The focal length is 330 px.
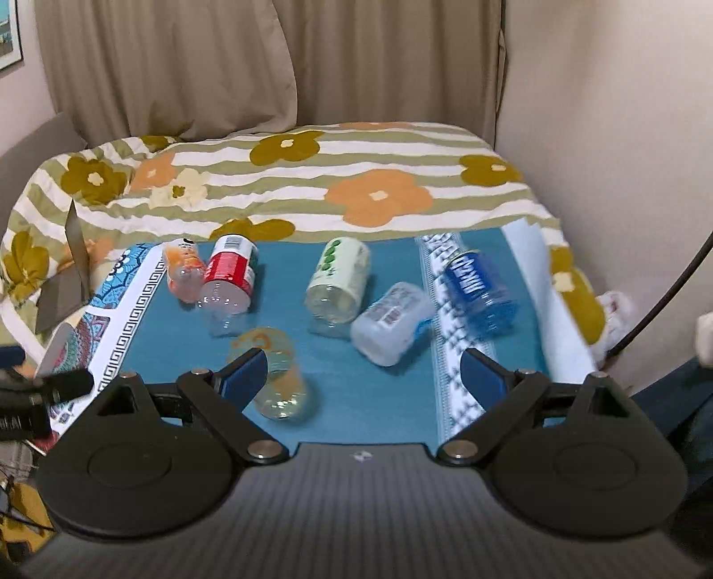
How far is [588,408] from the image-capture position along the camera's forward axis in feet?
0.204

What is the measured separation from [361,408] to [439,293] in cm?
18.0

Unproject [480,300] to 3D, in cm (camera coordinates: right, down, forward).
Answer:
(12.4, 2.9, 33.3)

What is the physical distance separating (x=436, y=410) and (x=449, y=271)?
0.524 ft

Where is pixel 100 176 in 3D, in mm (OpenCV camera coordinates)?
(-1072, -396, 1011)

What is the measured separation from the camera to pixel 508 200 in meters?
0.829

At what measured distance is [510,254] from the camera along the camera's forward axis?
0.461m

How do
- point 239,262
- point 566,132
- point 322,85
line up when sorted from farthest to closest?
point 322,85 → point 566,132 → point 239,262

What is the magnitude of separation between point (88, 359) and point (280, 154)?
0.927 meters

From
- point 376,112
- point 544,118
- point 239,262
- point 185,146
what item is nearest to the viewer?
point 239,262

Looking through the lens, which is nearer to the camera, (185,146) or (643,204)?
(643,204)

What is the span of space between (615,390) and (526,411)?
1.19 inches

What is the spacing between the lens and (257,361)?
0.120 m

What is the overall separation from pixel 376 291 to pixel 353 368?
0.365 ft

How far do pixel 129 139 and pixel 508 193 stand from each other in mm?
1642

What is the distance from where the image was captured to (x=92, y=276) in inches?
28.50

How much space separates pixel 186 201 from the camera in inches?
37.95

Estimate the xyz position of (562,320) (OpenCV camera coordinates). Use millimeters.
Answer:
(215, 51, 307)

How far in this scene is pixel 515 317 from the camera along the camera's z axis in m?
0.378

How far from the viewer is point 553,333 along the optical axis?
307mm

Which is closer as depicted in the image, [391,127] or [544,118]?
[544,118]

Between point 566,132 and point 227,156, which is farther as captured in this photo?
point 227,156

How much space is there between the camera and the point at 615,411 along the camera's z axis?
0.063m
